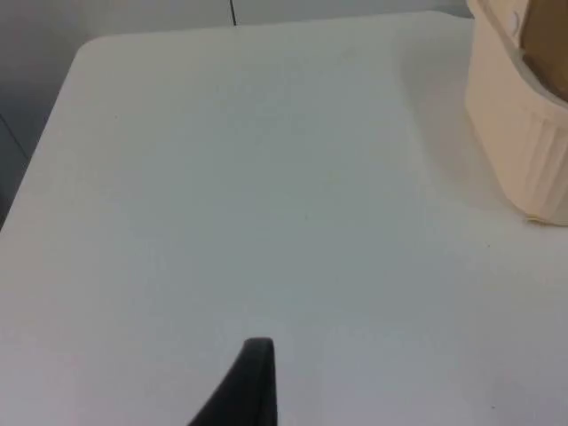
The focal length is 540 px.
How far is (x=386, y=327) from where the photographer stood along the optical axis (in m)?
0.43

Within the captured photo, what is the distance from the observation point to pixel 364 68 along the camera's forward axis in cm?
66.6

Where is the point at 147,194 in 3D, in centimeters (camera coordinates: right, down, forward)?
(-14.0, -2.8, 54.7)

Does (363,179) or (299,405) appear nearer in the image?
(299,405)

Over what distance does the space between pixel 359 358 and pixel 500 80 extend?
0.870 feet

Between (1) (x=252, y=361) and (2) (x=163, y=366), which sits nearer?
(1) (x=252, y=361)

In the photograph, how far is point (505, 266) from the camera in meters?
0.46

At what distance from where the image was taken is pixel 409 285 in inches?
17.78

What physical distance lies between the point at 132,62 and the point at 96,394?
459 mm

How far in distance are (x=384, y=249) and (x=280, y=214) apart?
0.341 ft

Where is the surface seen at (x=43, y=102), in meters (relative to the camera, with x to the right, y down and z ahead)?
(-0.377, -0.186, 0.850)

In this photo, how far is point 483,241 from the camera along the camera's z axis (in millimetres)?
477

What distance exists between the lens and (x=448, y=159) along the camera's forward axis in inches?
21.60

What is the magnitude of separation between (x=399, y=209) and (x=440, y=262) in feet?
0.23

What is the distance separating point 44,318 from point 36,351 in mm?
31

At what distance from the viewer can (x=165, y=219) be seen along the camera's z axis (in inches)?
20.57

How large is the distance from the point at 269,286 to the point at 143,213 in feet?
0.51

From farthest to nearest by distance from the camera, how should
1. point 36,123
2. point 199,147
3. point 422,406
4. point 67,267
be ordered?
point 36,123 > point 199,147 > point 67,267 > point 422,406

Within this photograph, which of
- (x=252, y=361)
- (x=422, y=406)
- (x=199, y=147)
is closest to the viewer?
(x=252, y=361)

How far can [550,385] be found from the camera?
388 millimetres

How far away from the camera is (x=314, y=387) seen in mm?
398

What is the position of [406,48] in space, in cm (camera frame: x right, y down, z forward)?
(15.0, -21.9, 68.8)

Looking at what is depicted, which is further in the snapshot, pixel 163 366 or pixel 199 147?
pixel 199 147
